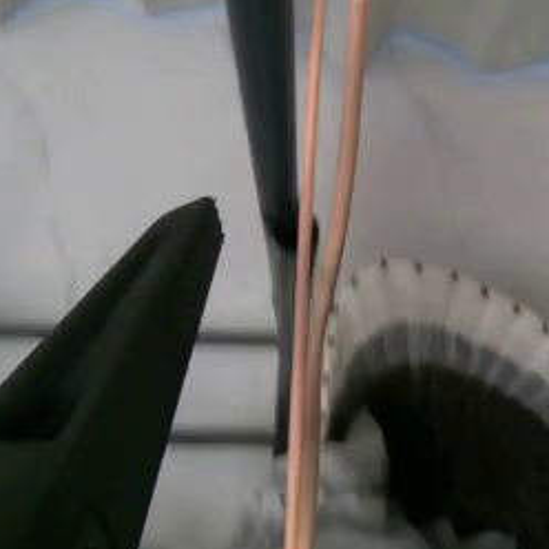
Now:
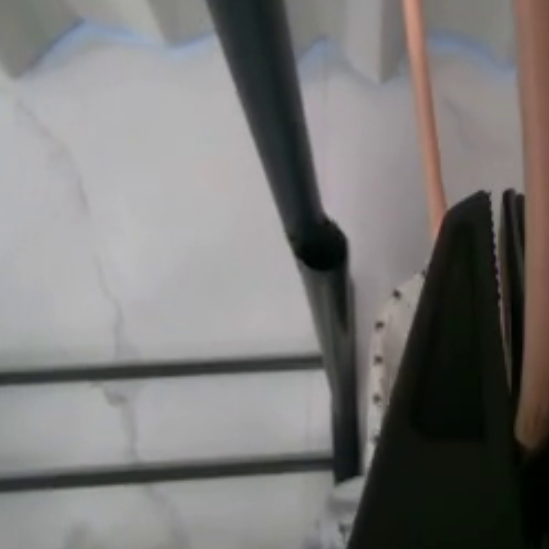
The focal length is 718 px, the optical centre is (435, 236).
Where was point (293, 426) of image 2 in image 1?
[237, 400]
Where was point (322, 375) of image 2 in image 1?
[273, 353]
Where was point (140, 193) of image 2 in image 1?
[104, 159]
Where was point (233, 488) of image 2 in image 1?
[172, 458]
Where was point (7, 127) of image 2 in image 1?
out of view
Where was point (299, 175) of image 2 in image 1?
[282, 157]
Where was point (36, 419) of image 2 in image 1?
out of view
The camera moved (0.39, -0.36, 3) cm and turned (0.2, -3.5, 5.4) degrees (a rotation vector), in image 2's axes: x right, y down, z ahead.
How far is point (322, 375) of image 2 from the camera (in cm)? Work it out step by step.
Match in image 1: (273, 353)
Lens distortion: small
With the camera's turn undone = (273, 353) rotated by (-0.2, 3.5, -5.4) degrees = (330, 367)
Parallax in x = 330 − 322 = 8 px, too small to triangulate
Depth ≈ 106.0 cm
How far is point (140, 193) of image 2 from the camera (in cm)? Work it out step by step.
Match in image 1: (104, 159)
Lens distortion: small
With the camera's turn undone = (104, 159) rotated by (-0.2, 3.5, -5.4) degrees = (150, 192)
Parallax in x = 150 − 140 = 10 px
Pixels from centre = 150 − 435 = -285 px
Depth = (focal length × move right − pixels from centre × move ahead) ÷ parallax = (718 × 0.39 − (-285) × 3) ÷ 10 = (280.02 − (-855)) ÷ 10 = 1135.02 ÷ 10 = 113.5 cm
